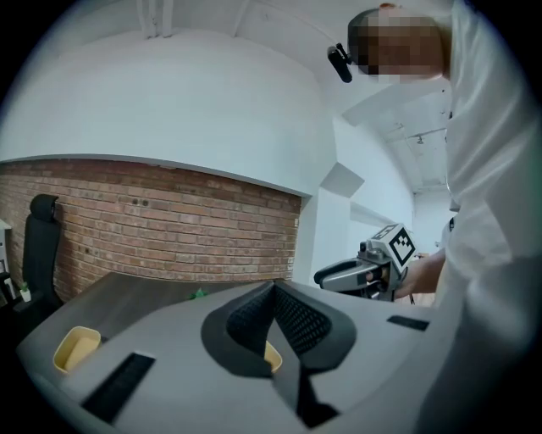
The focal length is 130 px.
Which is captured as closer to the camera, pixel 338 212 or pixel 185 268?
pixel 185 268

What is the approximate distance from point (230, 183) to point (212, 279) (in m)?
0.630

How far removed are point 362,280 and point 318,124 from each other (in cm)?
115.9

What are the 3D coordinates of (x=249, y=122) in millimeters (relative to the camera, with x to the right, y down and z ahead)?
(-138, -612, 695)

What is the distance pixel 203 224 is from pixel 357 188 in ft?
3.930

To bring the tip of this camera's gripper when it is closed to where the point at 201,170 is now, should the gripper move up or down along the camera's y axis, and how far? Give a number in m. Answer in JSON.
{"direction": "up", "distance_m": 0.321}

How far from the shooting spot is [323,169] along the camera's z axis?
0.816 metres

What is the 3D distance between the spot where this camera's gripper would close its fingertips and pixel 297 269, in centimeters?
92.0

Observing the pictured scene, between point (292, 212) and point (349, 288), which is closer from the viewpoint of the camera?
point (349, 288)

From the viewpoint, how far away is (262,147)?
736 mm

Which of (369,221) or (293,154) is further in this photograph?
(369,221)

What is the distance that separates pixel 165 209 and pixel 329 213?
3.550 ft

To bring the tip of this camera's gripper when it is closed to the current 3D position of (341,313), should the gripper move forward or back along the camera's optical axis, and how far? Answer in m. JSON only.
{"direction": "back", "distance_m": 0.059}

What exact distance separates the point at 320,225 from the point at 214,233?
0.706 metres

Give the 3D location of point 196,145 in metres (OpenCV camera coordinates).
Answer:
(-0.401, -0.391, 0.571)

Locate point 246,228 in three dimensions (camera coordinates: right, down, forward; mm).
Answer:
(-166, 67, 836)

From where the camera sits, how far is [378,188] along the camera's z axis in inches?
56.19

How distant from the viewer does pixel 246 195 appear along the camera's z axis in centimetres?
83.6

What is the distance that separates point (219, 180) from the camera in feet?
2.496

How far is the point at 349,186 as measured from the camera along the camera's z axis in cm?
91.3

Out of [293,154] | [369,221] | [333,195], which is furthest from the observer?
[369,221]

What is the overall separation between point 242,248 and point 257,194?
0.382 metres

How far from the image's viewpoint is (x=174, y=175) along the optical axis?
25.10 inches

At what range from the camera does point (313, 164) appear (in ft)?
2.974

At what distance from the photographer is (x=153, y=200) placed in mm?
586

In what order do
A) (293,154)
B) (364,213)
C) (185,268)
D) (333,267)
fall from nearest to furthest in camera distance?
1. (333,267)
2. (185,268)
3. (293,154)
4. (364,213)

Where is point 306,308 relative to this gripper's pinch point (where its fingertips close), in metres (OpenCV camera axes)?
(0.013, 0.001, -0.043)
